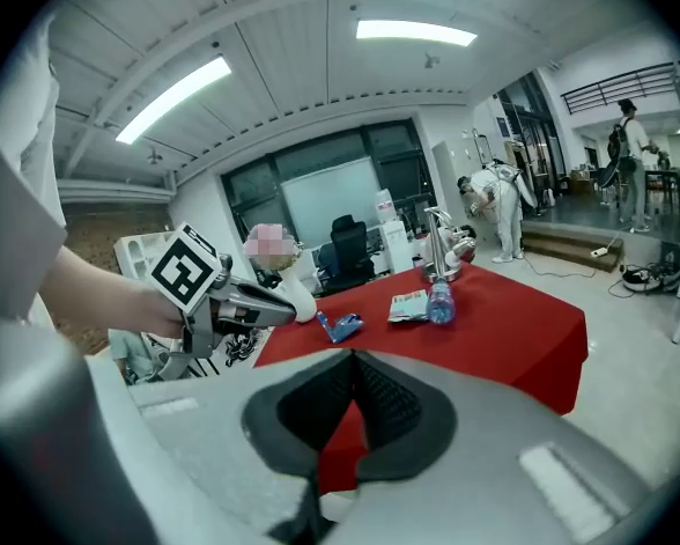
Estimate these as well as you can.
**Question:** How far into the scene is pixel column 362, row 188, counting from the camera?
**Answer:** 110.0 inches.

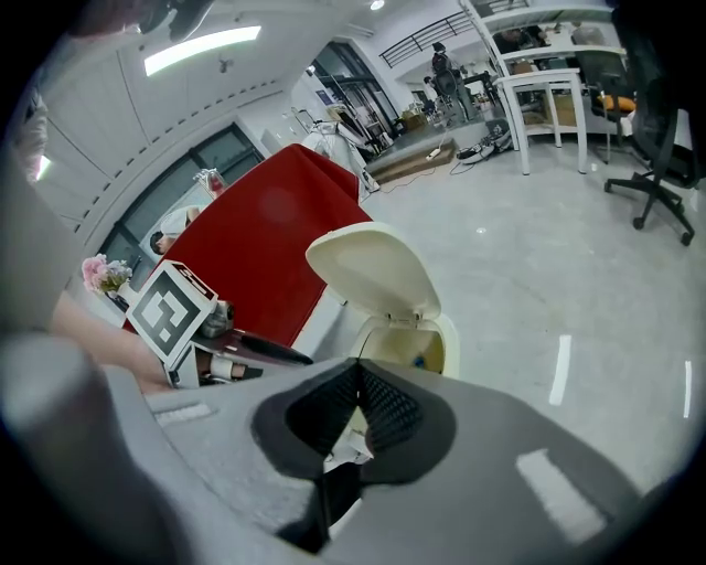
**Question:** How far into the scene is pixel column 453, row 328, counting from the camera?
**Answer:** 10.7 inches.

